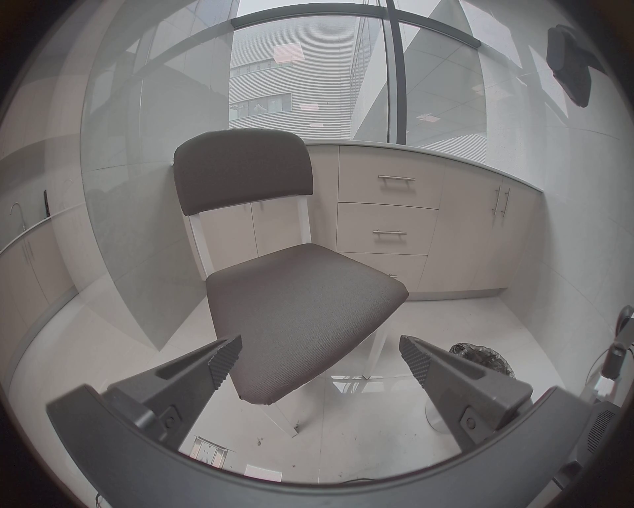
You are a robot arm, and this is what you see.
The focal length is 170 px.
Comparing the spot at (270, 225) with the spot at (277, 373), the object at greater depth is the spot at (270, 225).
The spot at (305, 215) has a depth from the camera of 23.1 inches.
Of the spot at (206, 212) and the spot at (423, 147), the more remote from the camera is the spot at (423, 147).
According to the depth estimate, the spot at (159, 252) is 24.3 inches from the camera.
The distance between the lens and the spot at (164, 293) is 25.4 inches.
